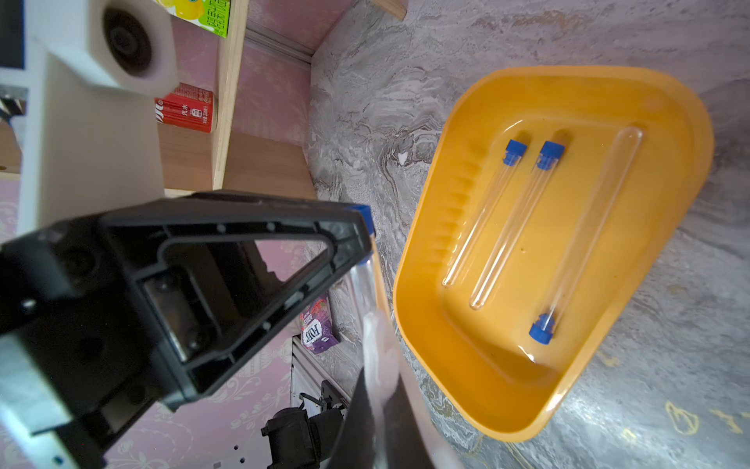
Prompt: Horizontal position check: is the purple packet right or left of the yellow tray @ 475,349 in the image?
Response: Left.

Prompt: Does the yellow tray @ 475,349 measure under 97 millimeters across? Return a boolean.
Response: False

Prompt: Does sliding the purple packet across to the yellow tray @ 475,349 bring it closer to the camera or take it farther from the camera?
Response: Closer.

